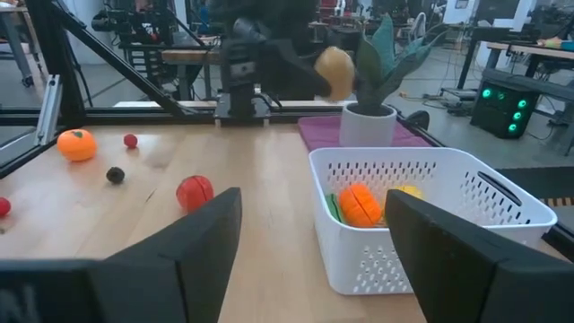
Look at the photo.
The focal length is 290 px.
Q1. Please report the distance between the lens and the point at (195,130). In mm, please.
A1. About 635 mm.

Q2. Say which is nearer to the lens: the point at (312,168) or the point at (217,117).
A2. The point at (312,168).

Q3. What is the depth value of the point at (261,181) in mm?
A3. About 452 mm.

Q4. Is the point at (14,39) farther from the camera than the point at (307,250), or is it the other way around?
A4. The point at (14,39).

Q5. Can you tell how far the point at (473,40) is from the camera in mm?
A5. About 3474 mm.

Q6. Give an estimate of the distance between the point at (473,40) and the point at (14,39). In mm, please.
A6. About 5733 mm.

